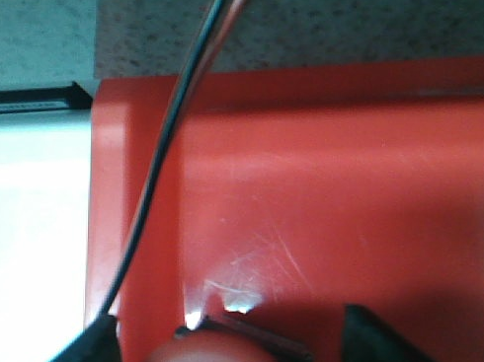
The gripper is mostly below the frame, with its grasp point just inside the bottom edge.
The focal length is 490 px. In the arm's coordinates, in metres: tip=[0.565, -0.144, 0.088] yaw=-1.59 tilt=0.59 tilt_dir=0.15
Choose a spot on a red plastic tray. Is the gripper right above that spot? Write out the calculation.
Red plastic tray: at (321, 188)
Going straight down, the gripper lands at: (239, 347)
Error right in the image ≈ 0.025 m
Error up in the image ≈ 0.052 m
Image right, in the arm's axes = (cos(yaw), sin(yaw)) = (cos(-1.59), sin(-1.59)) = (-0.019, -1.000)
Image up, in the arm's axes = (-sin(yaw), cos(yaw)) = (1.000, -0.019)
Move = error right × image right + error up × image up = 0.025 × (-0.019, -1.000) + 0.052 × (1.000, -0.019) = (0.052, -0.026) m
Goal = tip + move = (0.565, -0.144) + (0.052, -0.026) = (0.617, -0.170) m
Length of the move = √(0.052² + (-0.026)²) = 0.058 m
Lined up (within 0.02 m)? 0.058 ≥ 0.02, so no
